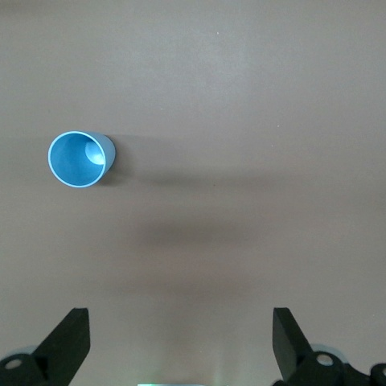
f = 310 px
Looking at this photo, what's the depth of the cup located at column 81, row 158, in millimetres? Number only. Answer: 516
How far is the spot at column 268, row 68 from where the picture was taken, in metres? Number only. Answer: 0.488
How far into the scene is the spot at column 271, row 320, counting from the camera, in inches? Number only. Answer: 24.7
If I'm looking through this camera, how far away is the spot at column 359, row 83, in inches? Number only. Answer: 19.4
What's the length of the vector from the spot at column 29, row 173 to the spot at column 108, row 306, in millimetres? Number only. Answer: 294
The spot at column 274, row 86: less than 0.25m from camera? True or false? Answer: False
